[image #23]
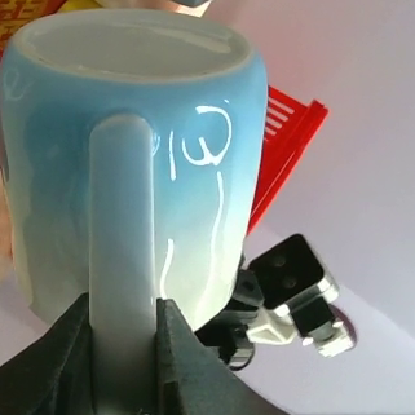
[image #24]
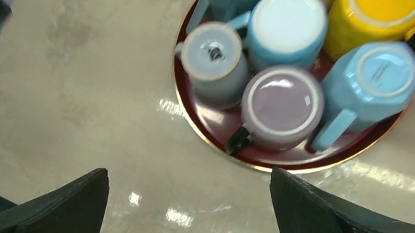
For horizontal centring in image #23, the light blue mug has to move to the right.
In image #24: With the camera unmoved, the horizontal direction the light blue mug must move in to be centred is left.
